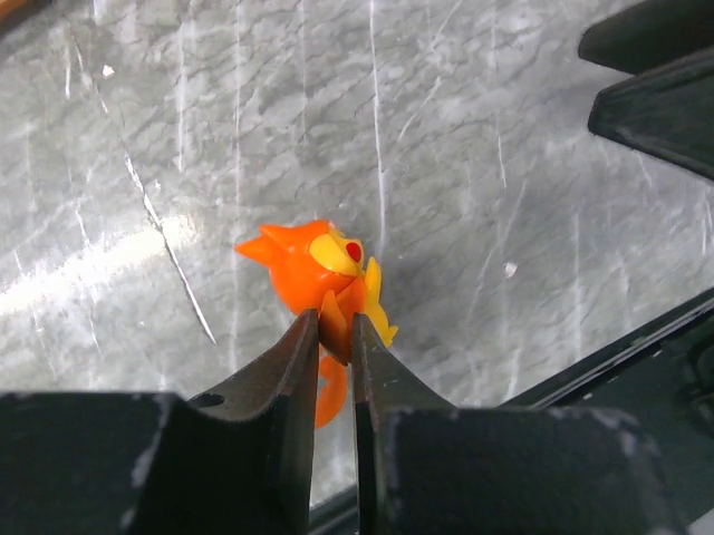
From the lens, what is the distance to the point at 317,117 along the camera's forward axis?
240mm

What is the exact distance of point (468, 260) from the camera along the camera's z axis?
0.846 ft

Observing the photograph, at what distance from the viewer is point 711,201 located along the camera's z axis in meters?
0.293

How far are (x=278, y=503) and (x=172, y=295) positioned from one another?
178 mm

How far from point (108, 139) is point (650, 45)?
0.257 meters

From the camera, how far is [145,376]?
0.223 meters

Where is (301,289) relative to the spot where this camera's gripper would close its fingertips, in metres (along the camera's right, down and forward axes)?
(-0.014, -0.011, 0.013)

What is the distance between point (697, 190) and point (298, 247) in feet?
0.943

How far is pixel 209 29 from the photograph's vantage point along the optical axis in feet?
0.748

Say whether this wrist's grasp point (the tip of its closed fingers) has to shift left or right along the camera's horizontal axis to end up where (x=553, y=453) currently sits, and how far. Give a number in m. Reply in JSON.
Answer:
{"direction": "right", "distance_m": 0.020}

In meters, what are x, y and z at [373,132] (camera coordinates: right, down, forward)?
(0.010, -0.078, 0.246)

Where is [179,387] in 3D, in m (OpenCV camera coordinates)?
(-0.092, 0.061, 0.226)

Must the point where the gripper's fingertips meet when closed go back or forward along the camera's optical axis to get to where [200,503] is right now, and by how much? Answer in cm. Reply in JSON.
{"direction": "back", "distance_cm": 10.5}

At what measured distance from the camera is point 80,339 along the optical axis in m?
0.217

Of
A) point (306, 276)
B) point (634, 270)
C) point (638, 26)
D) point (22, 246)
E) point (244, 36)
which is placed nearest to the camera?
point (306, 276)

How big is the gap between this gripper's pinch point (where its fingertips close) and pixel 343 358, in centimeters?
1.3

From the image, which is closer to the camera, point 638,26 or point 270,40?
point 638,26

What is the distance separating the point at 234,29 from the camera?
0.756ft

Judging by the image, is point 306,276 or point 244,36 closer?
point 306,276

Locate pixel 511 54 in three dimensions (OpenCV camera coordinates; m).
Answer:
(0.095, -0.131, 0.263)

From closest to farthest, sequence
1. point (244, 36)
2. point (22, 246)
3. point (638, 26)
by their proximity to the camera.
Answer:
1. point (638, 26)
2. point (22, 246)
3. point (244, 36)

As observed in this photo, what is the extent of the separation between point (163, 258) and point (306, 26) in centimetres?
14.7

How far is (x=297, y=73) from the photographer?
237mm

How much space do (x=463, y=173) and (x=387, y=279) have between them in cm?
7.7

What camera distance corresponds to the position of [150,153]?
0.731ft

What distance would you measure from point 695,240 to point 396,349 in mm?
220

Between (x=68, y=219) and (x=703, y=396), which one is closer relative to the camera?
(x=68, y=219)
